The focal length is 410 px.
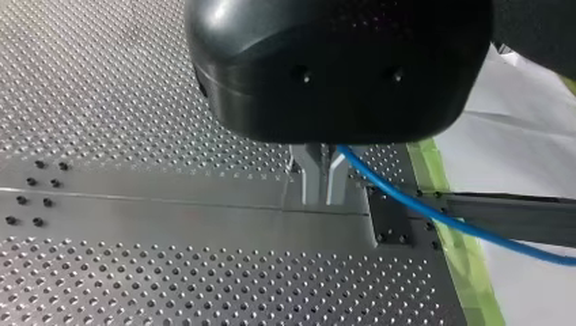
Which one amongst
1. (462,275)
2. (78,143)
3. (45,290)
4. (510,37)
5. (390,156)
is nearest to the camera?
(45,290)

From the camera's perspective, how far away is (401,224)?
0.570 m

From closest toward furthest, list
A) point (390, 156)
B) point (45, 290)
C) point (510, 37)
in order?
point (45, 290) < point (390, 156) < point (510, 37)

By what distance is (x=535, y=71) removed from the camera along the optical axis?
37.21 inches

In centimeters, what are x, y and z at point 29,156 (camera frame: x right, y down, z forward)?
(-35.2, -2.5, 55.4)

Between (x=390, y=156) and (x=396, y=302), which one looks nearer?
(x=396, y=302)

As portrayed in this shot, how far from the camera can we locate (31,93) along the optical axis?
2.080ft

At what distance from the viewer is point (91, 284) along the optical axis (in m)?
0.454

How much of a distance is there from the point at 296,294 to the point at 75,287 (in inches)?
9.60

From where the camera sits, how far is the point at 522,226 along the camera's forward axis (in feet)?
2.021

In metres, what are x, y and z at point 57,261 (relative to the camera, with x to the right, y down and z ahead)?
(-0.264, 0.096, 0.465)

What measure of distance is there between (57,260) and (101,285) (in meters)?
0.063

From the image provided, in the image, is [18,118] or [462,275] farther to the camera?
[18,118]

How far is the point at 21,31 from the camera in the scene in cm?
72.9

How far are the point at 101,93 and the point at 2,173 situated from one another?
0.193m

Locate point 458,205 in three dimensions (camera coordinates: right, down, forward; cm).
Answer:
(24.9, 4.5, 62.2)

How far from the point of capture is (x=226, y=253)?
0.503 meters

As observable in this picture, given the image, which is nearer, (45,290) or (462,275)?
(45,290)

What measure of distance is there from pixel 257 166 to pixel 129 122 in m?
0.205

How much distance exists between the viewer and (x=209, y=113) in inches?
26.16

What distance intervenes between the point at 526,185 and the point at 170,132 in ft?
1.864

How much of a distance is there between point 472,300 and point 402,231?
0.117 metres

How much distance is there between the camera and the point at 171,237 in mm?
507
